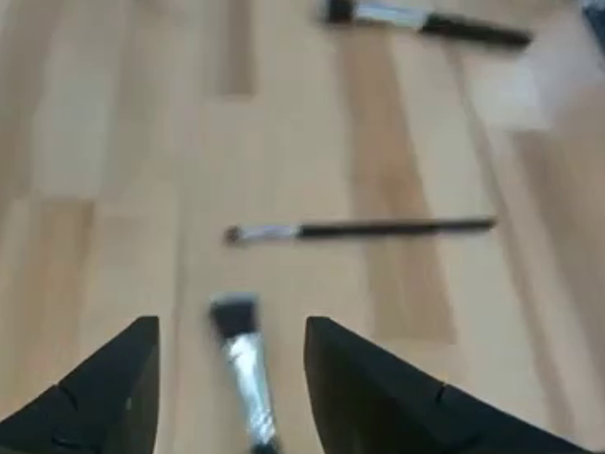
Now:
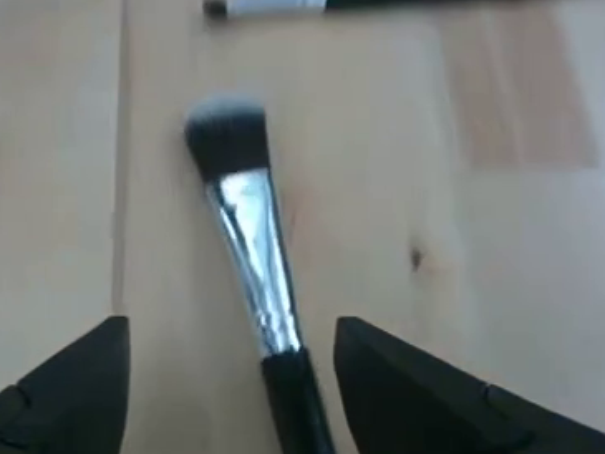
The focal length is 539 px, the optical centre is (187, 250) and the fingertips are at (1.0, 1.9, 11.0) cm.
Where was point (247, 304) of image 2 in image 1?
[244, 415]
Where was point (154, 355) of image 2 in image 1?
out of view
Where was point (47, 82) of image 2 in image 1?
[133, 273]
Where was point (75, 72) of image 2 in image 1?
[149, 268]
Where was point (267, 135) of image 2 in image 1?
[258, 311]
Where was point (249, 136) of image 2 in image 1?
[245, 311]
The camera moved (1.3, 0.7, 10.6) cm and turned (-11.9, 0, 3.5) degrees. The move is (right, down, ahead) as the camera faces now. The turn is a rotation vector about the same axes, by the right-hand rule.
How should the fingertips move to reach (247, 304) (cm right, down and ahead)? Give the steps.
Match in image 1: (244, 415)
Lens distortion: small, but the parallax is too slight for a reliable depth
Depth ≈ 13.2 cm
Right of the camera = (x - centre x) * depth / focal length = (247 - 187) * 13.2 / 539 = 1.5 cm
Down from the camera = (y - centre y) * depth / focal length = (304 - 250) * 13.2 / 539 = 1.3 cm
Offset = (right, down, depth) - fingertips = (1.5, 1.3, 13.2) - (1.0, 1.9, 11.0) = (0.5, -0.6, 2.2) cm
Between the fingers? no
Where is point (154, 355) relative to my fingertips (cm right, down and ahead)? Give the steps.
Match in image 1: out of view, so can't triangulate
Depth ≈ 12.9 cm
Right of the camera = (x - centre x) * depth / focal length = (154 - 187) * 12.9 / 539 = -0.8 cm
Down from the camera = (y - centre y) * depth / focal length = (355 - 250) * 12.9 / 539 = 2.5 cm
Offset = (right, down, depth) - fingertips = (-0.8, 2.5, 12.9) - (1.0, 1.9, 11.0) = (-1.8, 0.6, 1.9) cm
Between the fingers? no
